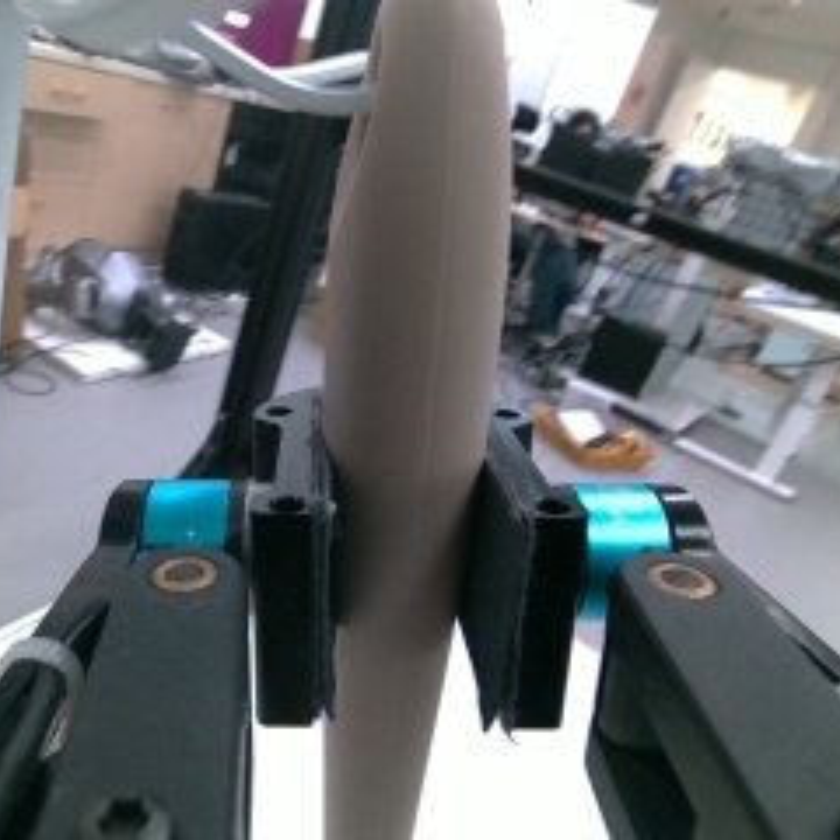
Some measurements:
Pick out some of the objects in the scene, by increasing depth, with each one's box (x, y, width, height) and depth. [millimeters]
black metal bar: [182, 0, 196, 480]; 1398 mm
wooden cabinet: [24, 60, 207, 199]; 2959 mm
black computer monitor: [164, 189, 106, 105]; 3257 mm
black computer monitor: [539, 122, 59, 60]; 3655 mm

